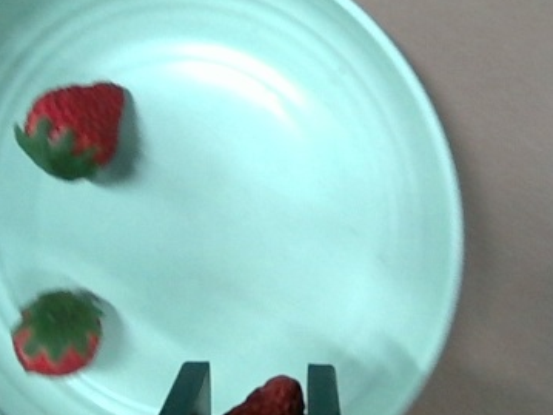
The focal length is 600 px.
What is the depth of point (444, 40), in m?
0.20
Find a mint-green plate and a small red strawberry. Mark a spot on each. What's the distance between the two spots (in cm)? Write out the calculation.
Mint-green plate: pixel (270, 233), depth ≈ 21.5 cm
Small red strawberry: pixel (59, 330), depth ≈ 21.3 cm
Gap across the image ≈ 8.3 cm
Depth gap = 21.5 - 21.3 = 0.2 cm
Straight-line distance = sqrt(gap across the image^2 + depth gap^2) = sqrt(8.3^2 + 0.2^2) = 8.3 cm
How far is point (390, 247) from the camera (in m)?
0.20
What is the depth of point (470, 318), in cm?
21.4
